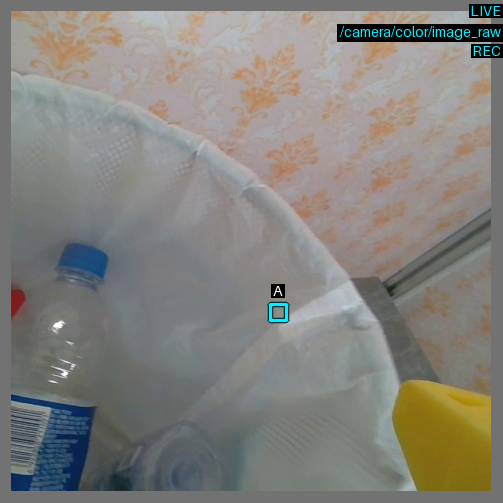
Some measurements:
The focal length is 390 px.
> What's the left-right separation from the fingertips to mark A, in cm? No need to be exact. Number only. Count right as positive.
4
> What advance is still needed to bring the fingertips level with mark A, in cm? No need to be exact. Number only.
10
